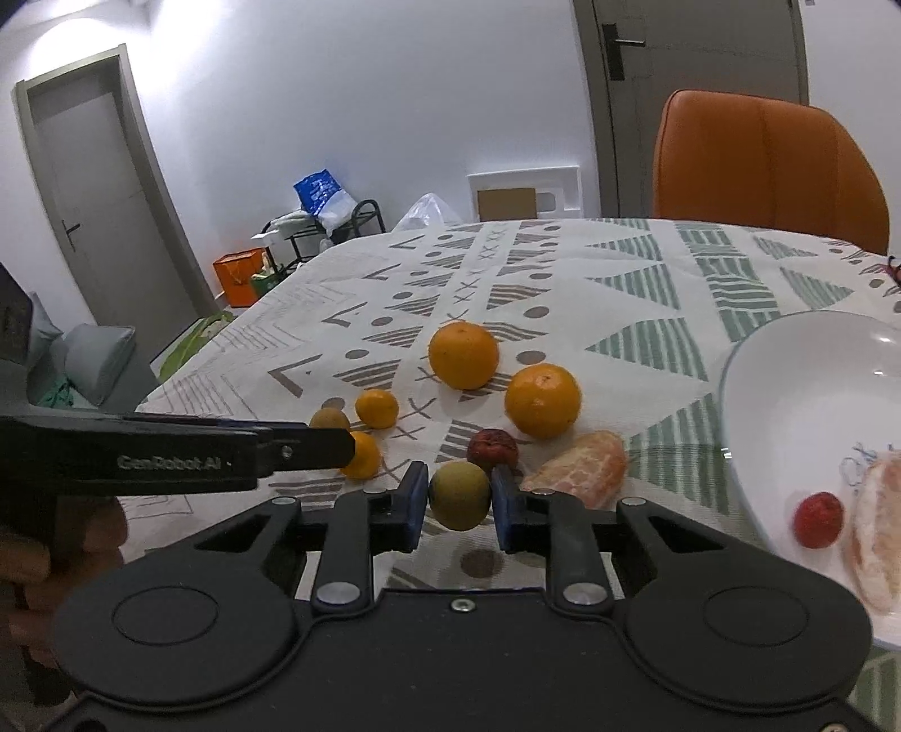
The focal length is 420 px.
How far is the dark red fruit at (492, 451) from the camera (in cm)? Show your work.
Actual size ≈ 2.3 cm
Edge pixels: (466, 451), (518, 451)
Size in the image = 518 - 466 = 52 px
Depth = focal length × actual size / size in the image = 420 × 2.3 / 52 = 18.6 cm
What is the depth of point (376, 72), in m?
1.319
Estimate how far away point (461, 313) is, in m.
0.308
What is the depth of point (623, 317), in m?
0.265
